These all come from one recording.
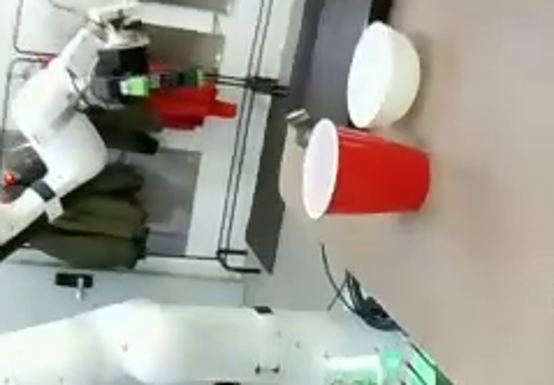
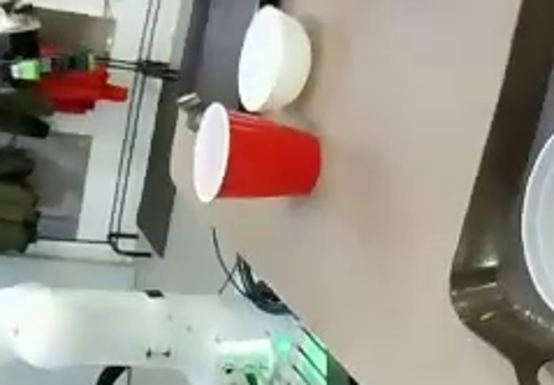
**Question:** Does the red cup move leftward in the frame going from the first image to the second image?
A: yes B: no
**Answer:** A

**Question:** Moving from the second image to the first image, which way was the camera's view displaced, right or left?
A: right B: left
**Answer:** B

